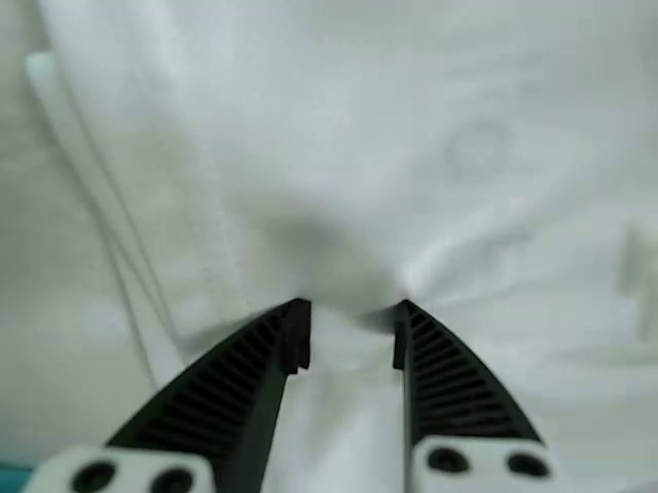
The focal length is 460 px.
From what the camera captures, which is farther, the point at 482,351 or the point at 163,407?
the point at 482,351

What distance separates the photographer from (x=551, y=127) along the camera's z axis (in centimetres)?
12.2

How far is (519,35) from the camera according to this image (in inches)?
4.38

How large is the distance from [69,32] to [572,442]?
187 millimetres

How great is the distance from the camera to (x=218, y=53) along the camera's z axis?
0.111 metres

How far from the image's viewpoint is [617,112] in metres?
0.120

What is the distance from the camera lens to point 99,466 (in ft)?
0.241

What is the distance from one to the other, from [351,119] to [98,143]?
0.205ft

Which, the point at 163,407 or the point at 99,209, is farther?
the point at 99,209

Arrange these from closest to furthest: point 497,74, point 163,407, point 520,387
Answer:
1. point 163,407
2. point 497,74
3. point 520,387

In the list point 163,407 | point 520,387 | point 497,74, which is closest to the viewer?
point 163,407

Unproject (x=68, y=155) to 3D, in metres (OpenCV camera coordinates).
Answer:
(-0.065, -0.023, 0.116)

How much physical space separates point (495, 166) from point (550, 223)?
0.080 feet

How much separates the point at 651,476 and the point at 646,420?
2.2cm

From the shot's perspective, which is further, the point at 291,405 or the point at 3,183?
the point at 291,405

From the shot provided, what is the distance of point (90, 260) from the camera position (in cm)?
12.9

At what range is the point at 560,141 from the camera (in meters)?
0.123

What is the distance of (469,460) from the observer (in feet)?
0.244

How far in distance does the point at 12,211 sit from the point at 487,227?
0.417 feet

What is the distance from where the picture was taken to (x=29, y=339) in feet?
0.440

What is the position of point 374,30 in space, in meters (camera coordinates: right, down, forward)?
(0.011, -0.052, 0.110)

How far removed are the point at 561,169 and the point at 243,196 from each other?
0.086 metres

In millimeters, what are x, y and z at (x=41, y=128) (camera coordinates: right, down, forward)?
(-71, -29, 115)
